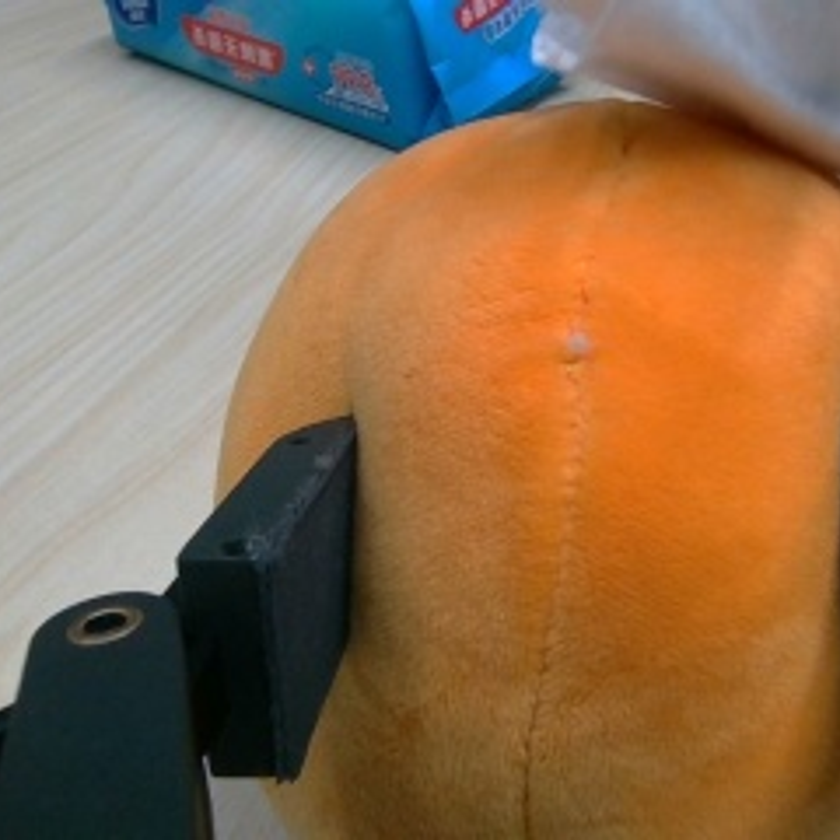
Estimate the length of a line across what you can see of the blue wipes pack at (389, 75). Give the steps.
Physical size: about 15.9 cm
Edges: (197, 75), (554, 75)
Size in the image = 554 - 197 = 357 px
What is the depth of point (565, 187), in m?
0.087
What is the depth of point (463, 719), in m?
0.075
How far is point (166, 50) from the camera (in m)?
0.339
